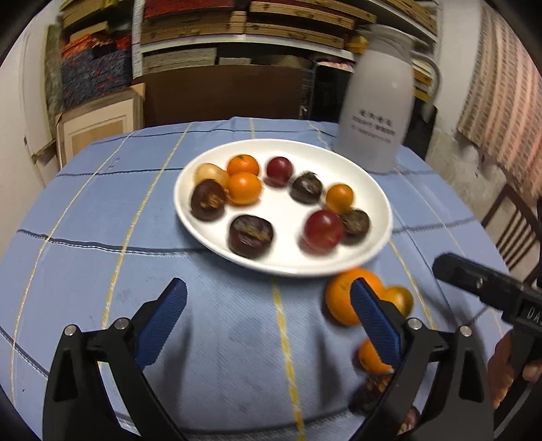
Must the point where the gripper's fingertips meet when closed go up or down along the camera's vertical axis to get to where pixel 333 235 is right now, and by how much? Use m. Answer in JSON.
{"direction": "up", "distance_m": 0.024}

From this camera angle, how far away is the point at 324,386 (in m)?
0.12

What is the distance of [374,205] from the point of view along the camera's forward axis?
0.24m

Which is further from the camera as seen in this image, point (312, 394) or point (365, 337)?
point (365, 337)

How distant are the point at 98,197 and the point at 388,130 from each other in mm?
495

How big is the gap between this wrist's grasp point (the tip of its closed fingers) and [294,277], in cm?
6.2

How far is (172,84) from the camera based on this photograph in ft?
2.58

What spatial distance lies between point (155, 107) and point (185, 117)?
17.9 centimetres

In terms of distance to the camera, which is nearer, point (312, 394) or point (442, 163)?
point (312, 394)

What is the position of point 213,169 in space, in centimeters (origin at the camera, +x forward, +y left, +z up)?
(22.4, 6.1, 6.0)

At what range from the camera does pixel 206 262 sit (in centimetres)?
18.8

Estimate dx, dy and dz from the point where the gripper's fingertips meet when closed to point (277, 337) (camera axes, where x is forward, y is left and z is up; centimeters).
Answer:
(1.3, -0.8, -5.3)

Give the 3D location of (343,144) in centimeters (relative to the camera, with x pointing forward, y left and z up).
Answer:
(37.3, -14.9, 15.5)

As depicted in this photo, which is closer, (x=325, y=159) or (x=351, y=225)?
(x=351, y=225)

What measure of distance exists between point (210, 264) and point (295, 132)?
384mm

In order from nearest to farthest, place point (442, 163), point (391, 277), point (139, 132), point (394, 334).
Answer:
1. point (394, 334)
2. point (391, 277)
3. point (139, 132)
4. point (442, 163)

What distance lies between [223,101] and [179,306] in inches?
41.68

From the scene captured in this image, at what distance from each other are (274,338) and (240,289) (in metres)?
0.05

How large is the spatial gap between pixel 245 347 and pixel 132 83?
120.6cm

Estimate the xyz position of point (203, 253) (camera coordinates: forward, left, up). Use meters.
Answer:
(0.195, 0.063, -0.029)

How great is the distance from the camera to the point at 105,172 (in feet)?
0.95

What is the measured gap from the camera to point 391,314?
0.07 metres

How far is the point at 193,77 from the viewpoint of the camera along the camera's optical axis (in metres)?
0.80

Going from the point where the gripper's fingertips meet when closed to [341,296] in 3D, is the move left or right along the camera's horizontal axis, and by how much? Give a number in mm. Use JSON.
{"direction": "right", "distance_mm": 54}

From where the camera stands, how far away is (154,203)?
24.2 centimetres

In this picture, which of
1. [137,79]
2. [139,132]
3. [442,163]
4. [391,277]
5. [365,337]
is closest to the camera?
[365,337]

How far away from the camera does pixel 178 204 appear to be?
189 mm
